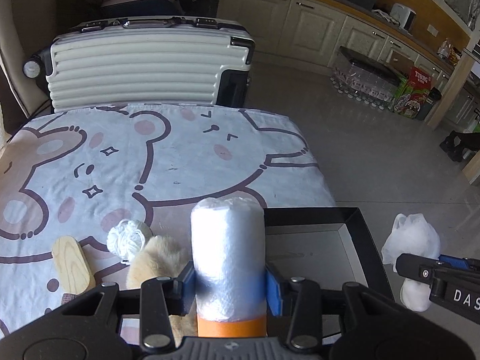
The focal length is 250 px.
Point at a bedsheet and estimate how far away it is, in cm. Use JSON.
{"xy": [77, 171], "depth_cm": 39.2}
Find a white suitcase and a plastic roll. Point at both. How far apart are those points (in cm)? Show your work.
White suitcase: pixel (148, 59), depth ≈ 44.4 cm
Plastic roll: pixel (228, 229), depth ≈ 12.6 cm
Offset in the image plane ≈ 37.2 cm
Depth offset = 44.4 − 12.6 = 31.8 cm
Distance = √(offset in the image plane² + depth offset²) = √(37.2² + 31.8²) = 48.9 cm
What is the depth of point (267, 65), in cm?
125.2
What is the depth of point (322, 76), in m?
1.328
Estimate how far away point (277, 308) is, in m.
0.104
